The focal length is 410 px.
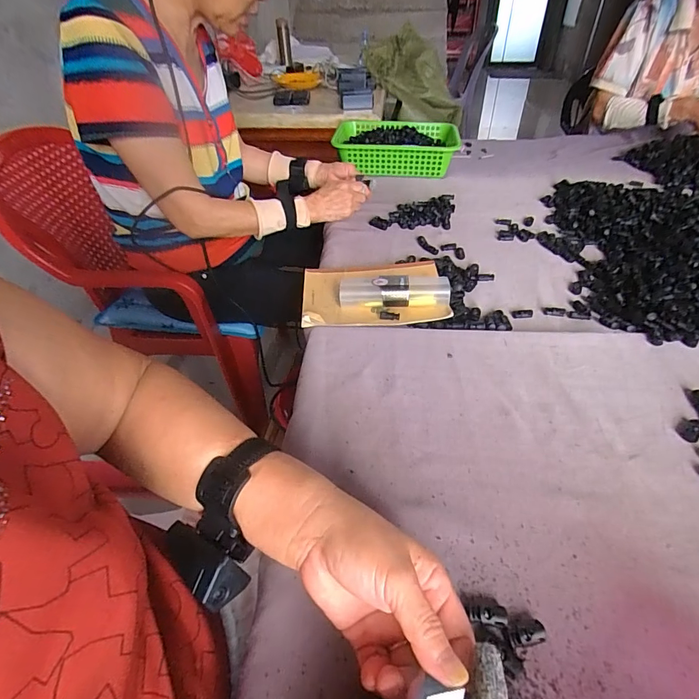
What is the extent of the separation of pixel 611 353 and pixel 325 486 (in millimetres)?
424

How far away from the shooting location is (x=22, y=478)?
0.19 m

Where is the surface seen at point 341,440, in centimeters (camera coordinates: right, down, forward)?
(-0.8, 9.2, 42.2)

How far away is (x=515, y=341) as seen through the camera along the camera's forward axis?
20.98 inches

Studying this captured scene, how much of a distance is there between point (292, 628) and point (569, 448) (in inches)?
11.85

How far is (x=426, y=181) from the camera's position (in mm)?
983

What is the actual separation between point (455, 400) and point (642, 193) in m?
0.64

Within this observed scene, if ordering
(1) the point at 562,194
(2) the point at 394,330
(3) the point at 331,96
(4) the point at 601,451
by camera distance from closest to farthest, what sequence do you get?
(4) the point at 601,451 → (2) the point at 394,330 → (1) the point at 562,194 → (3) the point at 331,96

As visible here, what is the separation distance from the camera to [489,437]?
423 mm

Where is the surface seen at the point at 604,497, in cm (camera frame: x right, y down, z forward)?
(23.2, 13.4, 37.4)

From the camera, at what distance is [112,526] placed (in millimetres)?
210

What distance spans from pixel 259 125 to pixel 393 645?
177.4 centimetres

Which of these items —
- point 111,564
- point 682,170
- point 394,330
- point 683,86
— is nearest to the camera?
point 111,564

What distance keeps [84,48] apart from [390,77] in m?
1.78

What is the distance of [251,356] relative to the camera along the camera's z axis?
2.865 feet

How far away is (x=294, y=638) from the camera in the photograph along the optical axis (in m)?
0.30

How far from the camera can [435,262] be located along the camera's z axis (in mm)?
663

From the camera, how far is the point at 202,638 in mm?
299

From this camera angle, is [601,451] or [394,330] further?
[394,330]

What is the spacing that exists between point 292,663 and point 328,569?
0.303ft

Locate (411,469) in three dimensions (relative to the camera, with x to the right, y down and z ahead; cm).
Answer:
(6.0, 11.4, 40.0)

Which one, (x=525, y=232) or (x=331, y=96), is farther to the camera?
(x=331, y=96)

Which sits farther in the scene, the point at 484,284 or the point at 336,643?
the point at 484,284
